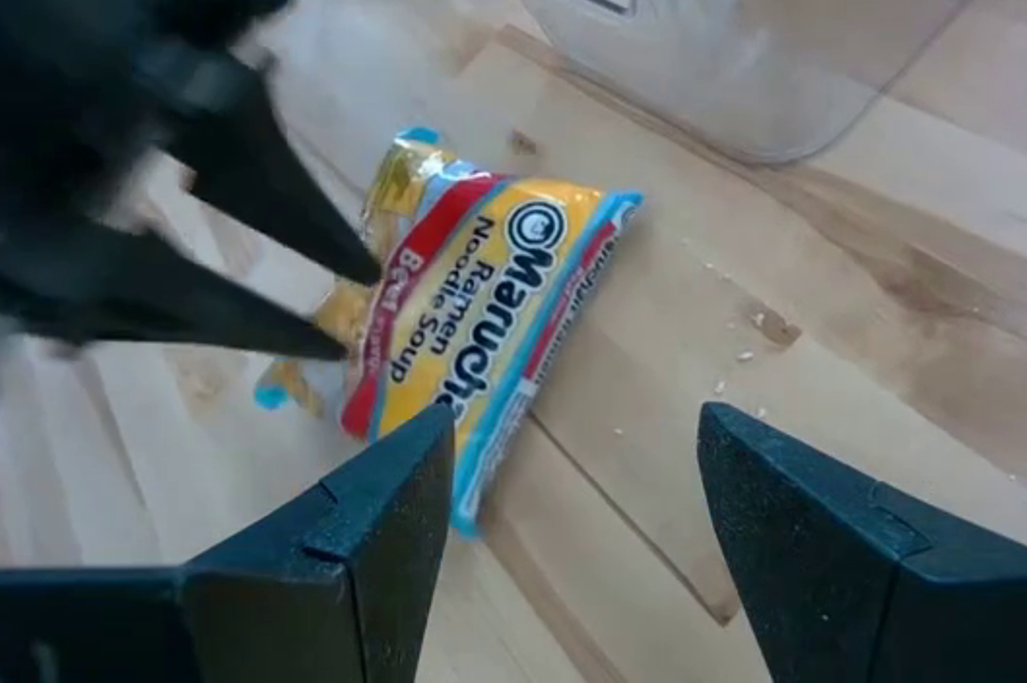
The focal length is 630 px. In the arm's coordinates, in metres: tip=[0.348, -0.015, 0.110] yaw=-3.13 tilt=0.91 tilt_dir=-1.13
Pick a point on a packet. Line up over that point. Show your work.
Packet: at (490, 243)
Going straight down, the gripper lands at: (733, 528)
Offset right in the picture: about -0.066 m
Offset up in the picture: about 0.100 m
Picture right, in the arm's axes = (cos(yaw), sin(yaw)) = (cos(-3.13), sin(-3.13)) = (-1.000, -0.012)
Picture up, in the arm's axes = (-sin(yaw), cos(yaw)) = (0.012, -1.000)
Move = offset right * picture right + offset up * picture up = -0.066 * (-1.000, -0.012) + 0.100 * (0.012, -1.000) = (0.067, -0.099) m
Target = tip + move = (0.348, -0.015) + (0.067, -0.099) = (0.415, -0.114) m
Length of the move = sqrt(0.067^2 + (-0.099)^2) = 0.120 m
Lined up before moving (within 0.02 m)? 0.120 >= 0.02, so no
